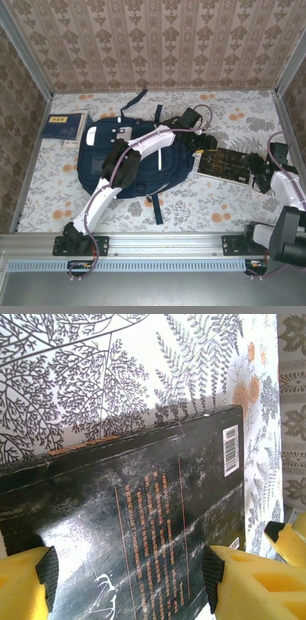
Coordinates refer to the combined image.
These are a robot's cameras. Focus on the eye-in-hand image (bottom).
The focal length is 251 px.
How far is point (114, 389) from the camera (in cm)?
12.9
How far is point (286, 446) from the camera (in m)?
0.447
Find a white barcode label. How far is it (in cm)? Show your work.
Pixel: (230, 449)
Opposite edges: (230, 427), (232, 473)
Size in the image = sqrt((232 - 230)**2 + (473 - 427)**2) = 46 px
Physical size ~ 3.8 cm
Distance = focal length * physical size / size in the image = 251 * 3.8 / 46 = 20.7 cm
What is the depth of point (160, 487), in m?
0.141
